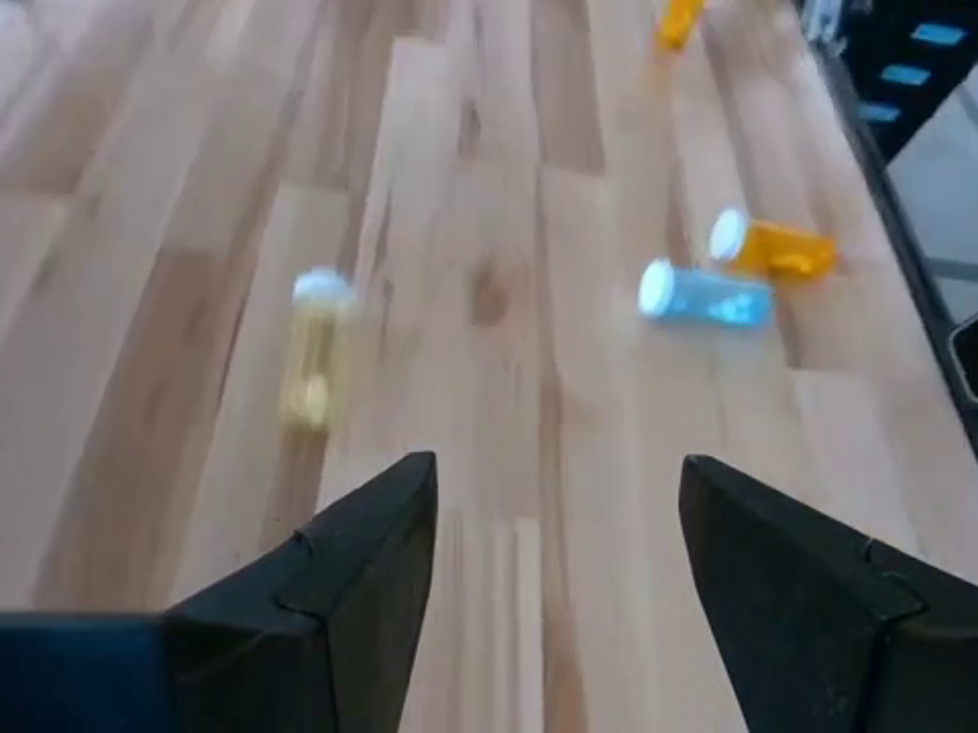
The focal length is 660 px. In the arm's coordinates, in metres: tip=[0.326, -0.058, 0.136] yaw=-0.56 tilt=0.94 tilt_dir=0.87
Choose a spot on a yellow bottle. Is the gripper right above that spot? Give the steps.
Yellow bottle: pixel (324, 298)
Going straight down, the gripper lands at: (460, 656)
Error right in the image ≈ -0.066 m
Error up in the image ≈ 0.135 m
Image right, in the arm's axes = (cos(yaw), sin(yaw)) = (cos(-0.56), sin(-0.56)) = (0.847, -0.531)
Image up, in the arm's axes = (-sin(yaw), cos(yaw)) = (0.531, 0.847)
Move = error right × image right + error up × image up = -0.066 × (0.847, -0.531) + 0.135 × (0.531, 0.847) = (0.016, 0.149) m
New position = tip + move = (0.326, -0.058) + (0.016, 0.149) = (0.342, 0.091) m
Length of the move = √(0.016² + 0.149²) = 0.150 m
Lined up (within 0.02 m)? 0.150 ≥ 0.02, so no
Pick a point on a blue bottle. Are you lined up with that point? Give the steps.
Blue bottle: pixel (685, 294)
Going straight down, the gripper lands at: (460, 656)
Error right in the image ≈ 0.102 m
Error up in the image ≈ 0.165 m
Image right, in the arm's axes = (cos(yaw), sin(yaw)) = (cos(-0.56), sin(-0.56)) = (0.847, -0.531)
Image up, in the arm's axes = (-sin(yaw), cos(yaw)) = (0.531, 0.847)
Move = error right × image right + error up × image up = 0.102 × (0.847, -0.531) + 0.165 × (0.531, 0.847) = (0.174, 0.086) m
New position = tip + move = (0.326, -0.058) + (0.174, 0.086) = (0.500, 0.028) m
Length of the move = √(0.174² + 0.086²) = 0.194 m
Lined up (within 0.02 m)? 0.194 ≥ 0.02, so no
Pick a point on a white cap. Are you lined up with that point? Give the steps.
White cap: pixel (732, 224)
Going straight down, the gripper lands at: (460, 656)
Error right in the image ≈ 0.133 m
Error up in the image ≈ 0.213 m
Image right, in the arm's axes = (cos(yaw), sin(yaw)) = (cos(-0.56), sin(-0.56)) = (0.847, -0.531)
Image up, in the arm's axes = (-sin(yaw), cos(yaw)) = (0.531, 0.847)
Move = error right × image right + error up × image up = 0.133 × (0.847, -0.531) + 0.213 × (0.531, 0.847) = (0.226, 0.110) m
New position = tip + move = (0.326, -0.058) + (0.226, 0.110) = (0.552, 0.052) m
Length of the move = √(0.226² + 0.110²) = 0.251 m
Lined up (within 0.02 m)? 0.251 ≥ 0.02, so no
